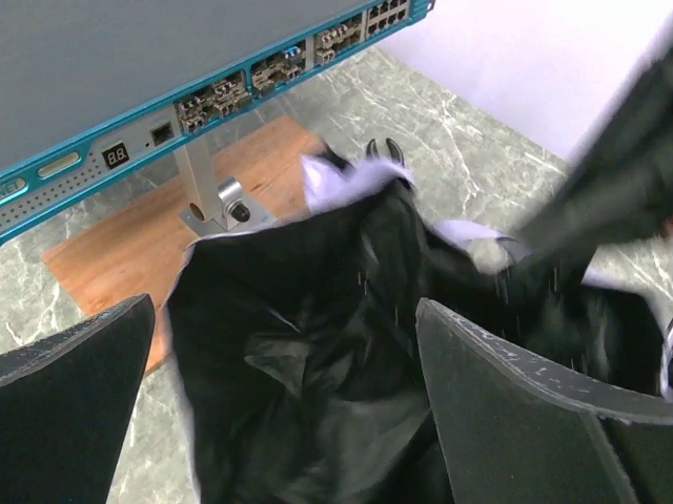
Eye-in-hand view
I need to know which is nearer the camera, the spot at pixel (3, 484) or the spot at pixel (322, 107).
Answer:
the spot at pixel (3, 484)
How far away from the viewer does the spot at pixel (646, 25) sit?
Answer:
658 millimeters
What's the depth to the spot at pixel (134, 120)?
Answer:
284 millimeters
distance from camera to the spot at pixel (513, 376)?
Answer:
86 millimeters
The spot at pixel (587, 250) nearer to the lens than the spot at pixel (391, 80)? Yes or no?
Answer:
yes
